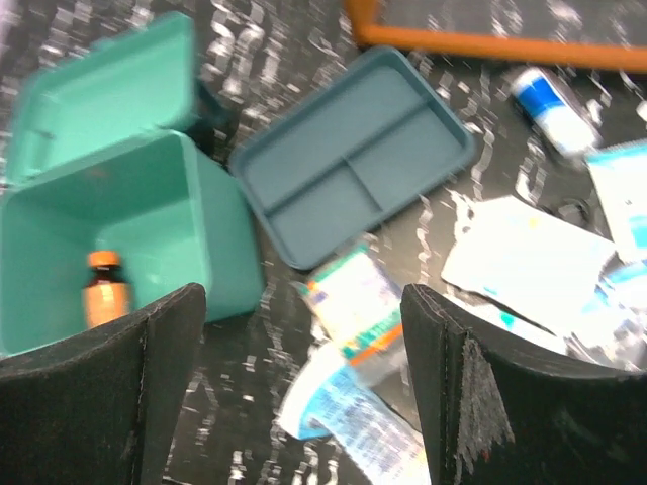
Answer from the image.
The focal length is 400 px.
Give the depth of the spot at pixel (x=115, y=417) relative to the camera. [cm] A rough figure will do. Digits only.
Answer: 8
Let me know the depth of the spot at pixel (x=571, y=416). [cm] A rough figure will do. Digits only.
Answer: 5
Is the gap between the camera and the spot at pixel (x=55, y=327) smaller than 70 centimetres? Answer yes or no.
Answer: yes
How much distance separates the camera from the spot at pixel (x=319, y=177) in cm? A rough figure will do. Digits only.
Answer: 42
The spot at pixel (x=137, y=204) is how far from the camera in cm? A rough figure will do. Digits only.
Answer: 45
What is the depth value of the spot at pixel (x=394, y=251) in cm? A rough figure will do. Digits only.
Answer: 39
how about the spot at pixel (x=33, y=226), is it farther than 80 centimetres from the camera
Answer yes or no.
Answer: no
